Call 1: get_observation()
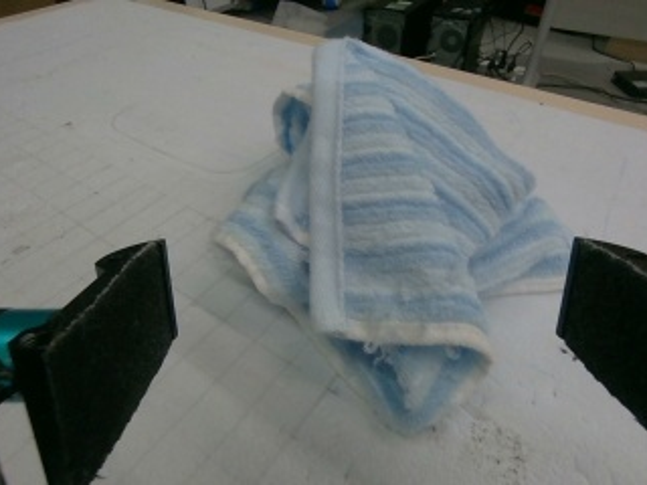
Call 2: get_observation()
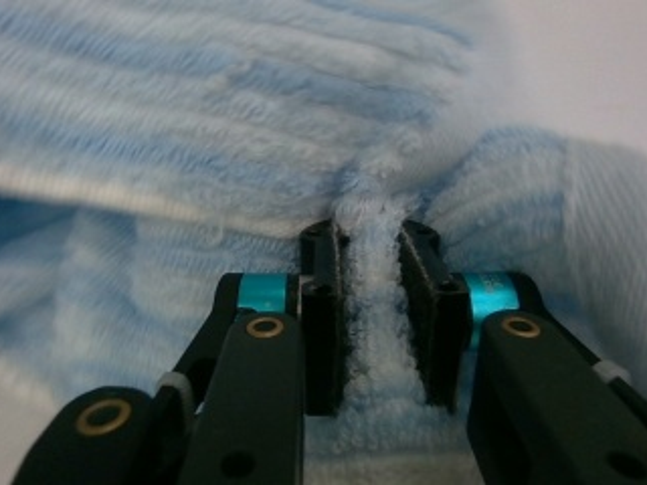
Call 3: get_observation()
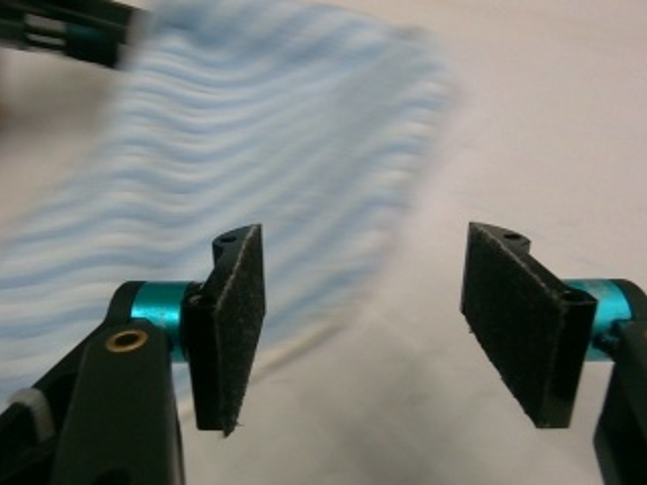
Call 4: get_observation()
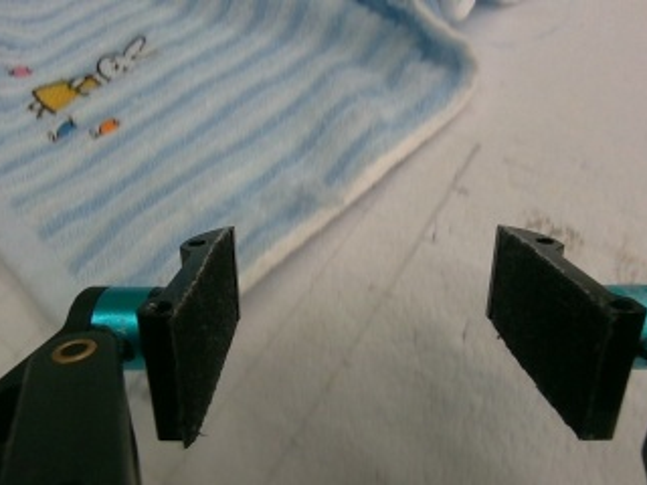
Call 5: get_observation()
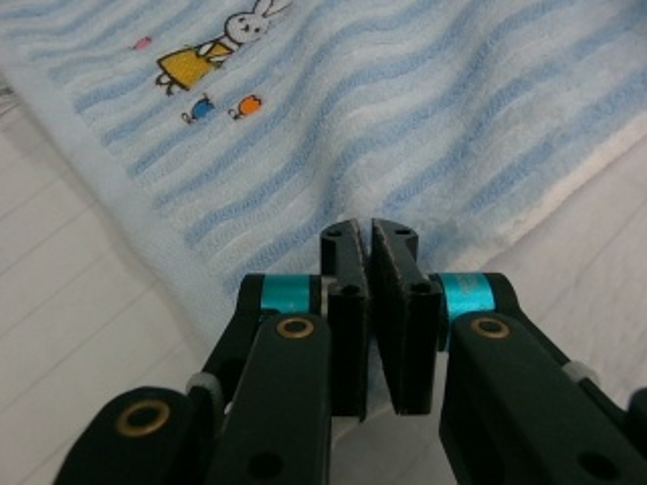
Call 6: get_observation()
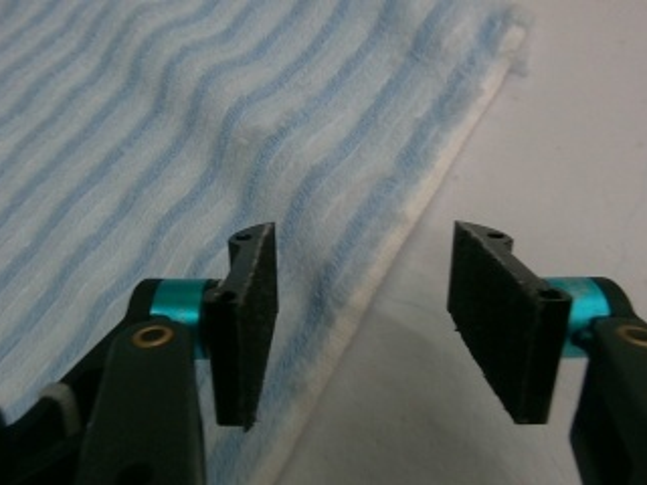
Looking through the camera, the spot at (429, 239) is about 12.8 cm away.
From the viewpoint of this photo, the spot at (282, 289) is 12.6 cm away.
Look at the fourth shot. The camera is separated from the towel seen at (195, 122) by 17.1 cm.
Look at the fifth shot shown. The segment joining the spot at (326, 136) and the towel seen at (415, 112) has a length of 2.9 cm.
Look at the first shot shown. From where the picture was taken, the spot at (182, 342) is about 19.4 cm away.
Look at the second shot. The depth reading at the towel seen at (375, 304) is 9.4 cm.
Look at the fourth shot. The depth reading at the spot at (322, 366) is 11.7 cm.
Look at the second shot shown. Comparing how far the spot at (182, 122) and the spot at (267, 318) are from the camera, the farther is the spot at (182, 122).
